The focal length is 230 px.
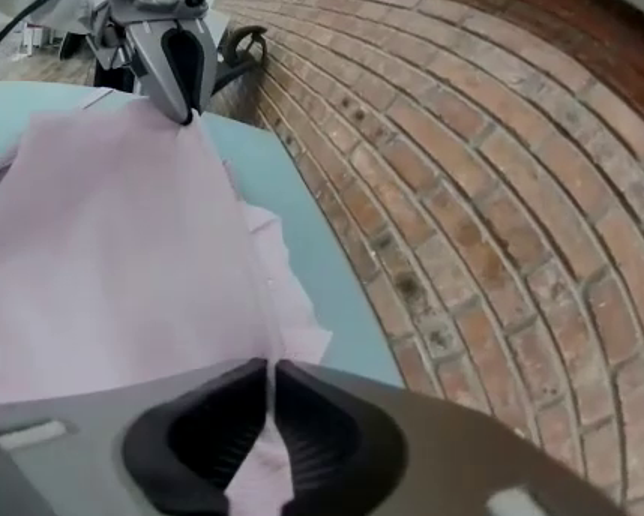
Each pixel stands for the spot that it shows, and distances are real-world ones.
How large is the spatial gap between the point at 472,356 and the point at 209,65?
0.50 metres

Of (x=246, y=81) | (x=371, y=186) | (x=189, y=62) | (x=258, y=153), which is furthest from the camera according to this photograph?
(x=246, y=81)

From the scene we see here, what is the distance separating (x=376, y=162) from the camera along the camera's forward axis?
1.395 ft

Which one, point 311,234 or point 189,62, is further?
point 311,234

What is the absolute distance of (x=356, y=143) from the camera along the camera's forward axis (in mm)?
454

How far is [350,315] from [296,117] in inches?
21.82

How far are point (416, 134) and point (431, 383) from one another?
418mm

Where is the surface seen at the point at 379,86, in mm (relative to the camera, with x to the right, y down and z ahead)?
(134, -354, 409)

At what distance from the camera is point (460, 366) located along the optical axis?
1.037ft

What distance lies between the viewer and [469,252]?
1.049 feet

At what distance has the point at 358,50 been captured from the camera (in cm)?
43.3

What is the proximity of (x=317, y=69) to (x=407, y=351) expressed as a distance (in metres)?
0.72

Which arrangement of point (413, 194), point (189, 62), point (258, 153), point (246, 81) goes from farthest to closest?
point (246, 81)
point (258, 153)
point (413, 194)
point (189, 62)

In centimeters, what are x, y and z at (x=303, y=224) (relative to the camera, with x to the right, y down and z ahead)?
(-3.5, -6.7, 44.5)

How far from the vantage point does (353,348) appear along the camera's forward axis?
0.34m

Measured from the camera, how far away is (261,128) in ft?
2.35

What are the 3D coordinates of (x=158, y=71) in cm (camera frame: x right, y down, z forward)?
(-13.0, -16.1, 12.4)

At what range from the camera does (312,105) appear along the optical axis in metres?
0.54

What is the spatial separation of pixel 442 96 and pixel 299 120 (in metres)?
0.39

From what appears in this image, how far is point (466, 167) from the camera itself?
317 mm

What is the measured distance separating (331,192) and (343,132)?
0.14 m

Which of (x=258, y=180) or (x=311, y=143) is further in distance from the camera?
(x=311, y=143)

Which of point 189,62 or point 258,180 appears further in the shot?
point 258,180
